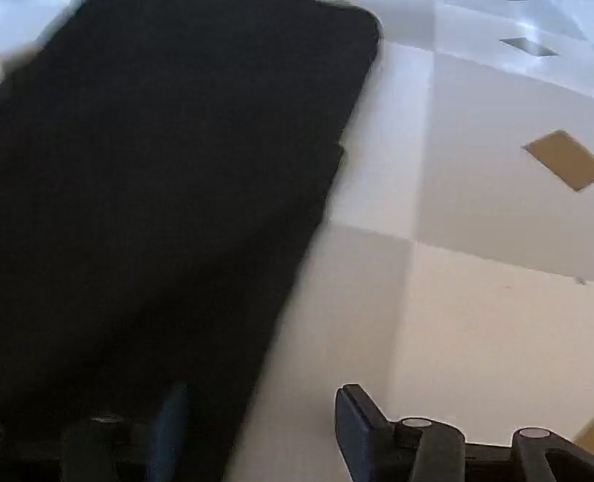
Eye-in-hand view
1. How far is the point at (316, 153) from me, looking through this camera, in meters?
0.248 m
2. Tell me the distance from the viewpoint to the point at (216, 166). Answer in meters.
0.229 m
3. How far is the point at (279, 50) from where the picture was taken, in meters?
0.301 m
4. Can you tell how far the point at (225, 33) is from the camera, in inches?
11.9 in
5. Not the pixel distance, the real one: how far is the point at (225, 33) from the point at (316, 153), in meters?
0.110 m
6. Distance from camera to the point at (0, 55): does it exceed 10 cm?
yes
